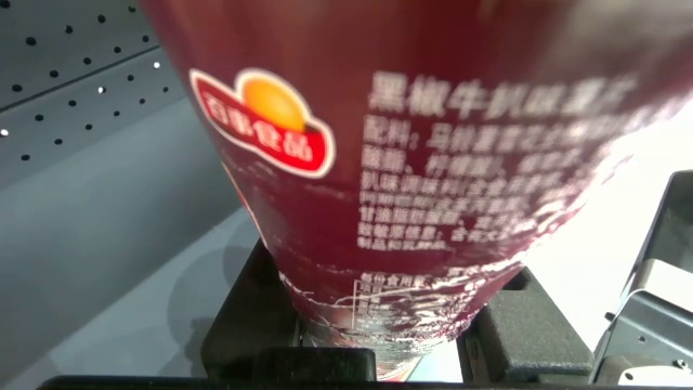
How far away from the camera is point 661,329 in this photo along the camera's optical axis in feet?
1.165

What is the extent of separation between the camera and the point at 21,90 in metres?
0.253

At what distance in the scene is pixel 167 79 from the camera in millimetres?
331

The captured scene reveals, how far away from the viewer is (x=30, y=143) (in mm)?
269

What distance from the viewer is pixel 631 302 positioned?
0.365 m

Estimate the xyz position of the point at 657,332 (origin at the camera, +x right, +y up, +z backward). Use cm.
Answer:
(31.9, -13.6, -35.7)

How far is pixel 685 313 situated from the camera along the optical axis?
0.341 meters

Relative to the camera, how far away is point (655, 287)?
35.7cm

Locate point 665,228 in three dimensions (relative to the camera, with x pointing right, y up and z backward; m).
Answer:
(0.381, -0.034, -0.416)

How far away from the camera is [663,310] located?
13.78 inches

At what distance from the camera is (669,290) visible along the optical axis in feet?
1.161
